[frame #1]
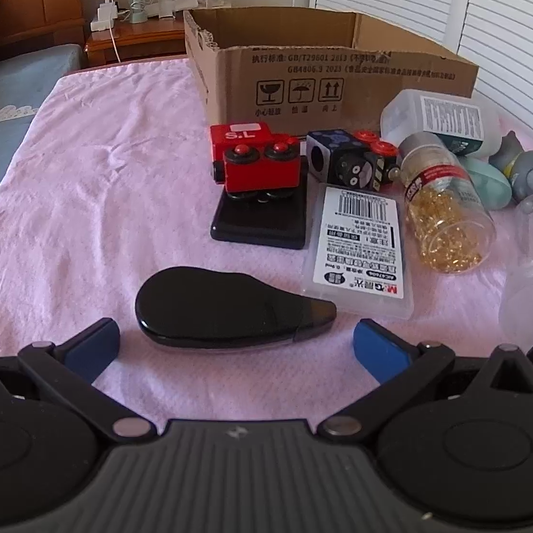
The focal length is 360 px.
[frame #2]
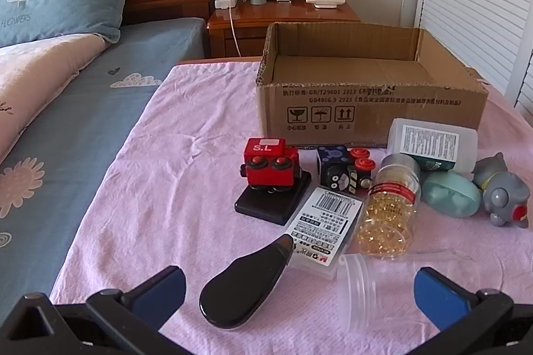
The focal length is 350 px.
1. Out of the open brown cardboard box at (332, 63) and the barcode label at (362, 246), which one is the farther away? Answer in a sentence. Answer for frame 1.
Of the open brown cardboard box at (332, 63) and the barcode label at (362, 246), the more remote from the camera is the open brown cardboard box.
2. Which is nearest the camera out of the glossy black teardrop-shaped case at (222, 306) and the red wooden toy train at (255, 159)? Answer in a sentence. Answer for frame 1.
Between the glossy black teardrop-shaped case at (222, 306) and the red wooden toy train at (255, 159), the one that comes first in depth is the glossy black teardrop-shaped case.
